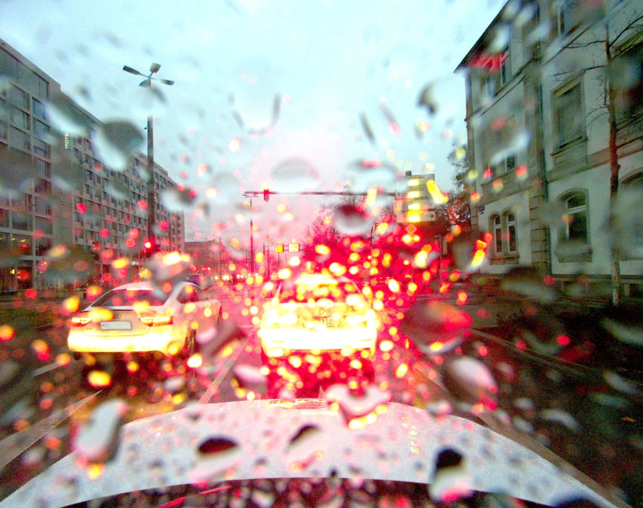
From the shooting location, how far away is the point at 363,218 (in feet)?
56.3

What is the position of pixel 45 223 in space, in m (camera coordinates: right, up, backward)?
(-45.03, 4.96, -52.31)

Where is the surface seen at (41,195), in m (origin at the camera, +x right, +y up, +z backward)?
(-44.95, 9.26, -51.68)

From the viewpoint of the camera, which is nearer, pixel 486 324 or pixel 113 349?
pixel 113 349

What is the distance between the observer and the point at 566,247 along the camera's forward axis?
43.8ft

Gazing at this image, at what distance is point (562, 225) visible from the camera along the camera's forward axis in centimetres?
1342

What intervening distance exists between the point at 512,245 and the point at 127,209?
8041cm

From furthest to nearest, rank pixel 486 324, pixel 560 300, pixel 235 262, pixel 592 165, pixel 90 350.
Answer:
1. pixel 235 262
2. pixel 560 300
3. pixel 592 165
4. pixel 486 324
5. pixel 90 350

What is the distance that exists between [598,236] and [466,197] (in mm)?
5275

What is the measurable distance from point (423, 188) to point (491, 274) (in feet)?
17.9

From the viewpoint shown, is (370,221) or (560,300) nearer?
(560,300)

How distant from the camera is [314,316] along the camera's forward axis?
4997 mm

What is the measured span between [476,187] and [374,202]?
14.4 ft

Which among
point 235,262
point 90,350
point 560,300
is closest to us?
point 90,350

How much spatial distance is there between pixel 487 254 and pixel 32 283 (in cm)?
6100

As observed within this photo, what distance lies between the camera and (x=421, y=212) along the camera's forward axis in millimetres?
16745

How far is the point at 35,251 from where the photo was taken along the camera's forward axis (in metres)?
49.8

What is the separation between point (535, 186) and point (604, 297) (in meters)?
4.79

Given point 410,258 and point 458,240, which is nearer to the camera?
point 458,240

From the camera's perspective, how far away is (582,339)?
5946 millimetres

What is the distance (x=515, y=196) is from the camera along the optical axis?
1576 cm

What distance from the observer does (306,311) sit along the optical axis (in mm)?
4966

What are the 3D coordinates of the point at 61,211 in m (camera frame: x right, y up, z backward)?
(-44.69, 7.19, -55.49)
